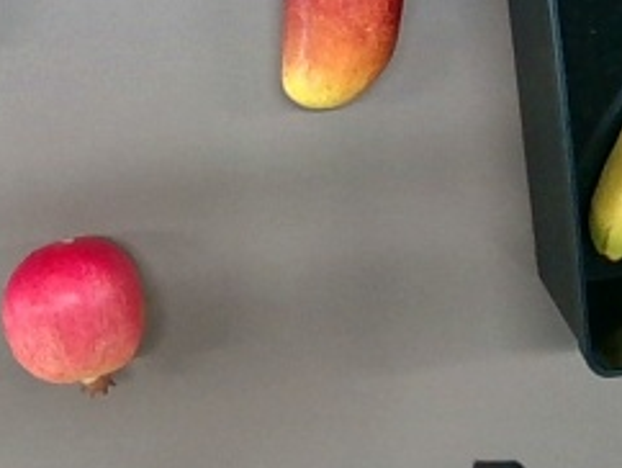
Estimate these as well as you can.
Would the pomegranate have to move rightward in the picture to reach its centre?
=> yes
To slide the pomegranate to the nearest side edge of the photo, which way should it move, left or right?
=> left
